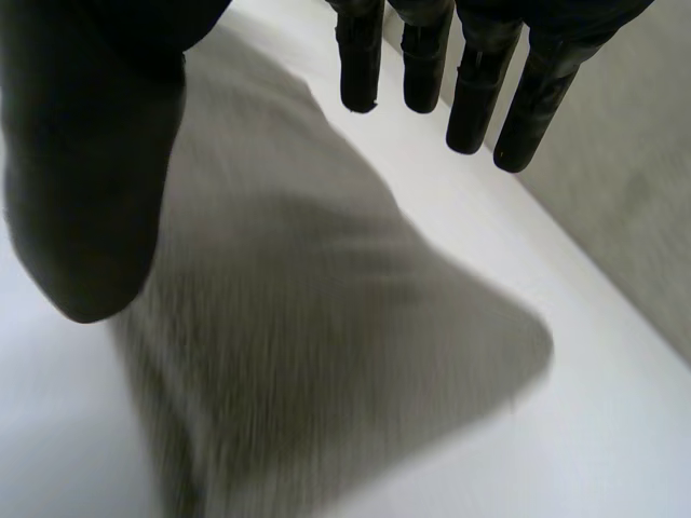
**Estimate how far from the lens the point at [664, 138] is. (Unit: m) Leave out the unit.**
0.548

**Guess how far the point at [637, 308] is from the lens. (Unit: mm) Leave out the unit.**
569

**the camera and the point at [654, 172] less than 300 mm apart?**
no

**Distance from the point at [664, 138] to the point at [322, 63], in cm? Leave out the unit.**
45.6

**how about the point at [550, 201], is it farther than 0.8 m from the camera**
no

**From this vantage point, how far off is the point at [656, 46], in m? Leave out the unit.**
0.553

